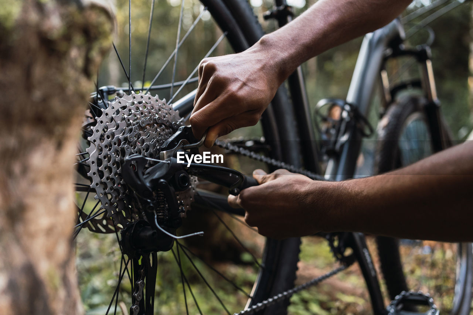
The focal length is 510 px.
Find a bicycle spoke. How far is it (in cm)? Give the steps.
Pixel: (174, 51)
Endpoints: (145, 93), (206, 8)
Apparent span = √((206 - 145)² + (93 - 8)²) = 105 px
Real span ≈ 17.8 cm
Depth = focal length · real span / apparent span = 510 · 17.8 / 105 = 86.5 cm
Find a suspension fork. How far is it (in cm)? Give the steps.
Pixel: (427, 90)
Endpoints: (400, 45), (445, 148)
Apparent span = √((445 - 400)² + (148 - 45)²) = 112 px
Real span ≈ 28.9 cm
Depth = focal length · real span / apparent span = 510 · 28.9 / 112 = 131.6 cm
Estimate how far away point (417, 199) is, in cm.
58.2
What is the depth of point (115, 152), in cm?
67.2
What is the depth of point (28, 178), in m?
0.462
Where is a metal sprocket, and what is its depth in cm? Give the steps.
Pixel: (124, 141)
Endpoints: (109, 229), (142, 93)
Apparent span = √((142 - 109)² + (229 - 93)²) = 140 px
Real span ≈ 18.7 cm
Depth = focal length · real span / apparent span = 510 · 18.7 / 140 = 68.1 cm
